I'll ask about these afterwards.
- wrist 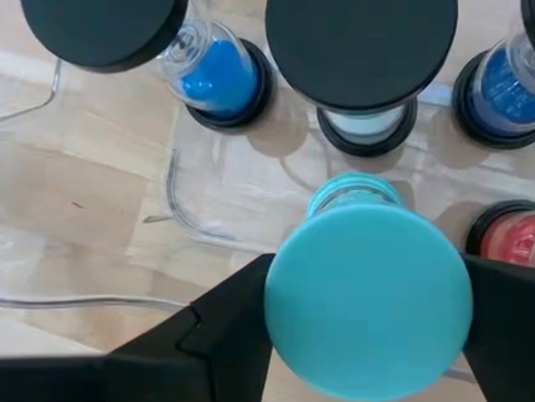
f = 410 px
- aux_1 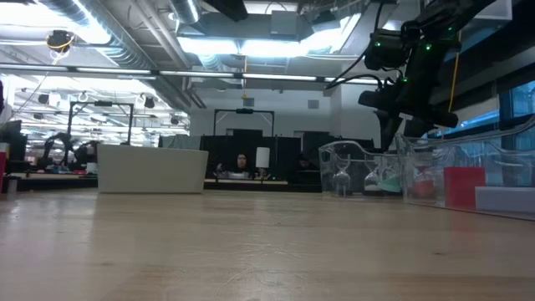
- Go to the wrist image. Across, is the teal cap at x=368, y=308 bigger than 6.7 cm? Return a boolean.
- False
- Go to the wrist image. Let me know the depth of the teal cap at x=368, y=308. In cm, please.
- Around 8.4 cm.
